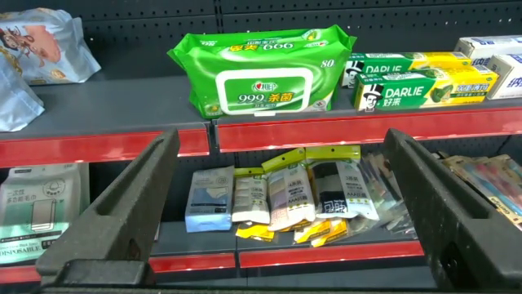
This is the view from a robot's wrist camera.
[request] So to get the green pack to the pale blue packet, are we moving it closer to the camera or farther from the camera?
[reply] Farther.
[request] For grasp planning: is the width of the green pack less than 0.06 meters? Return a boolean.
[reply] False
[request] Would the gripper, opening to 0.076 meters, be wide enough for the pale blue packet? Return a boolean.
[reply] False
[request] With respect to the image's vertical axis, is the green pack displaced down or up from the pale blue packet?
[reply] Up.
